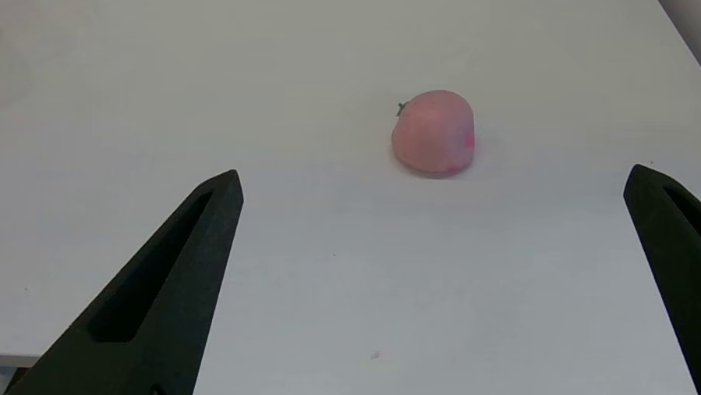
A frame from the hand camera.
**Question:** Estimate the camera's range to pixel (249, 51). A rough figure will do.
**Answer:** 492 mm

**Question:** Tell me the distance from the camera to pixel (191, 125). A rough figure will do.
**Answer:** 419 mm

**Question:** Would you say pixel (102, 136) sits under 690 mm away from the camera? Write 1 for yes and 0 for no.
**Answer:** 1

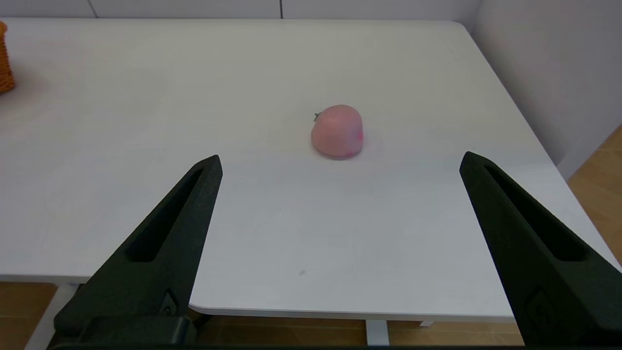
**Question:** Estimate the camera's range to pixel (35, 216). A rough figure will do.
**Answer:** 321 mm

**Question:** Tell me the distance from the camera to pixel (454, 104). A rough figure will do.
**Answer:** 425 mm

**Question:** Would you say pixel (422, 175) sits under 600 mm away from the camera? Write 1 for yes and 0 for no.
**Answer:** 1

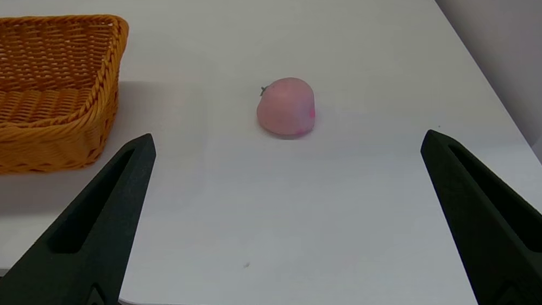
**Question:** Estimate the camera's range to pixel (143, 60). A rough figure will do.
**Answer:** 462 mm

**Question:** Tell me the distance from the camera to pixel (365, 173). A rough figure will do.
**Answer:** 330 mm

**Question:** Would you say pixel (165, 74) sits under 600 mm away from the camera? Write 1 for yes and 0 for no.
**Answer:** 1

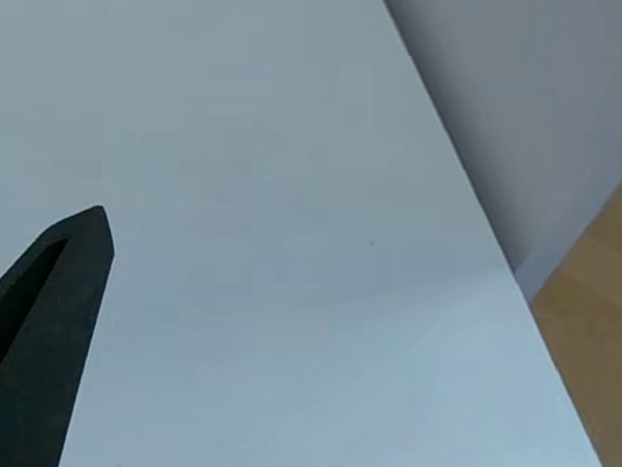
**Question:** Estimate the camera's range to pixel (159, 301). A rough figure will do.
**Answer:** 391 mm

**Question:** Tell me the distance from the camera to pixel (457, 408). A rough figure will do.
**Answer:** 385 mm

**Question:** Would you say pixel (53, 32) sits under 240 mm away from the camera? Write 1 for yes and 0 for no.
**Answer:** 0

